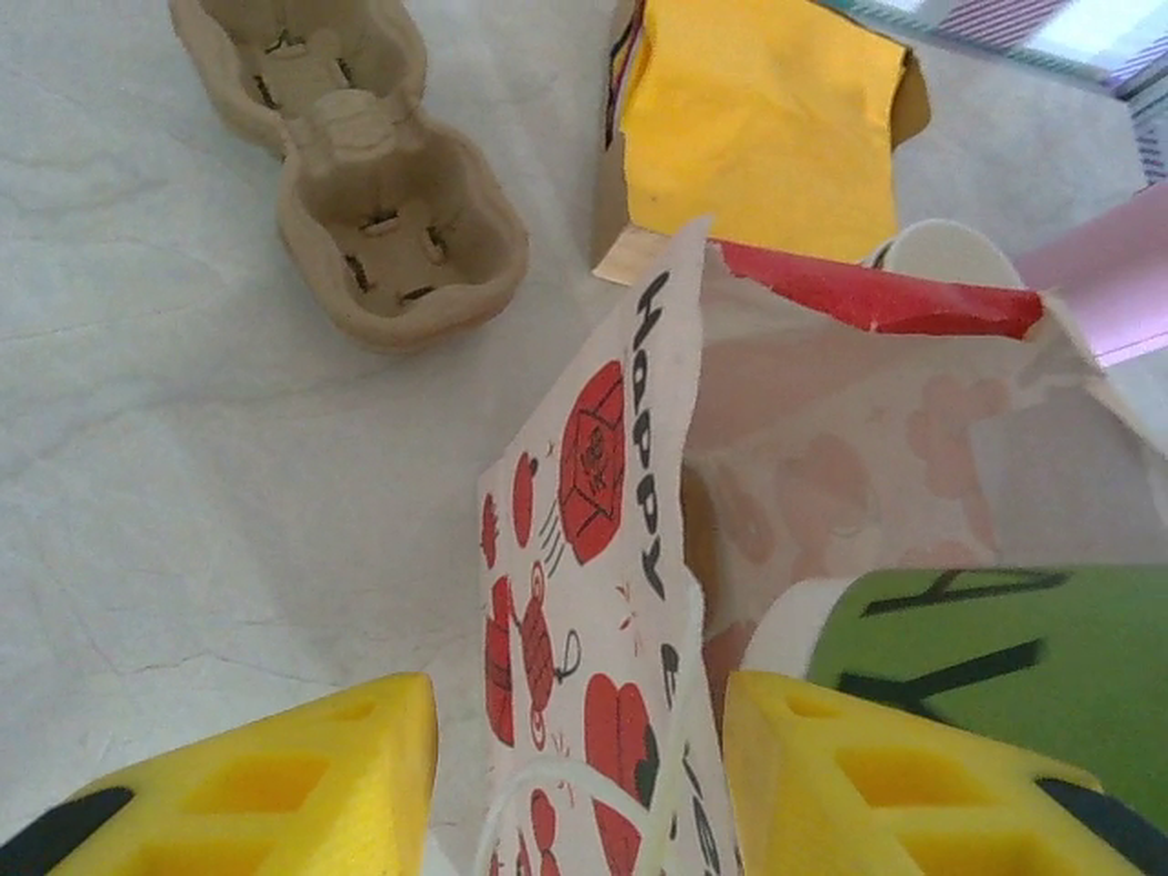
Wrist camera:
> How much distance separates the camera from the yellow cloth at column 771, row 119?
Its depth is about 449 millimetres.
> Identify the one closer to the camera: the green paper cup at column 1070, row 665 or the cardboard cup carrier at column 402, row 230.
The green paper cup is the nearer one.
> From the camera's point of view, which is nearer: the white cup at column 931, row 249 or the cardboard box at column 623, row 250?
The white cup is the nearer one.
